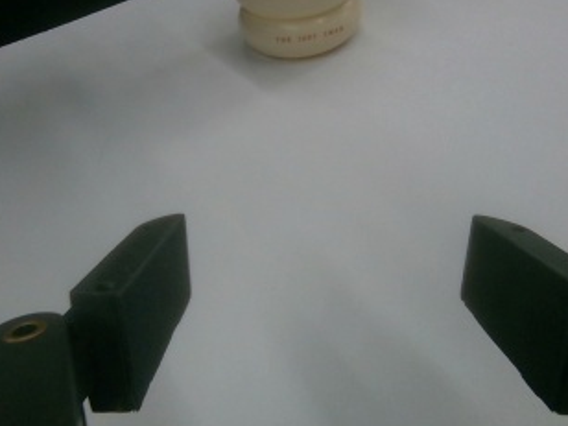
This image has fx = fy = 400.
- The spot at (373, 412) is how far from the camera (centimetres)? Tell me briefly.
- The spot at (373, 412) appears at a camera distance of 15.5 cm.
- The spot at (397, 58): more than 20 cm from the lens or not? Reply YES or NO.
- YES
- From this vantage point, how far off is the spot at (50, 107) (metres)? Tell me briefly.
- The camera is separated from the spot at (50, 107) by 0.326 m.
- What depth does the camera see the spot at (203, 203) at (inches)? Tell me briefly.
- In this image, the depth of the spot at (203, 203) is roughly 9.3 in.
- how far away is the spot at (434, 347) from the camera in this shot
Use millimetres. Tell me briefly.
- Relative to the camera, the spot at (434, 347) sits at a depth of 167 mm.
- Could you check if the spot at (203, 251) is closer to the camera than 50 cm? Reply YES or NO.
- YES
